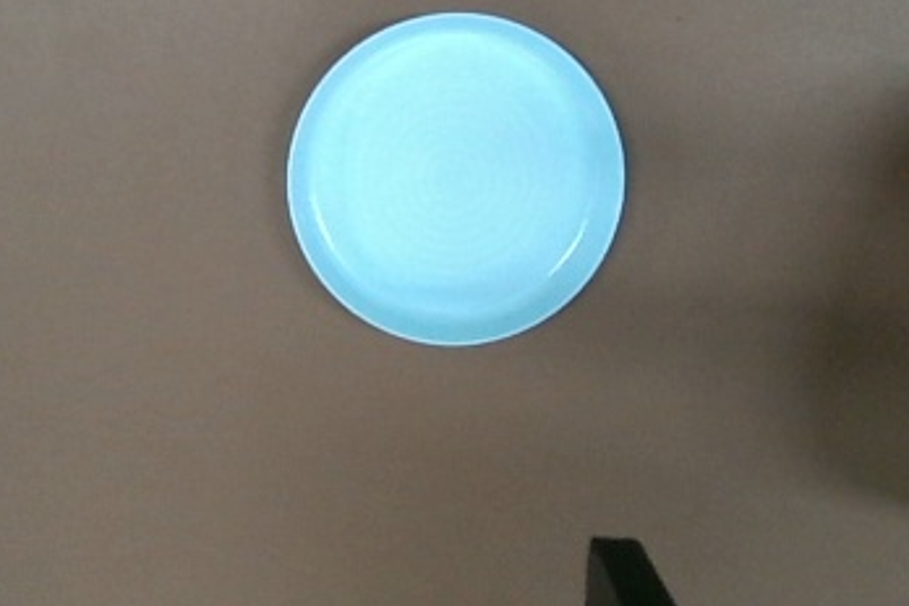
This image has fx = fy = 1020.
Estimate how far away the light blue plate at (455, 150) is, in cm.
56.8
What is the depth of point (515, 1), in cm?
56.2
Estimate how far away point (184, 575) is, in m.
0.627
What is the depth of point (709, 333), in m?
0.590
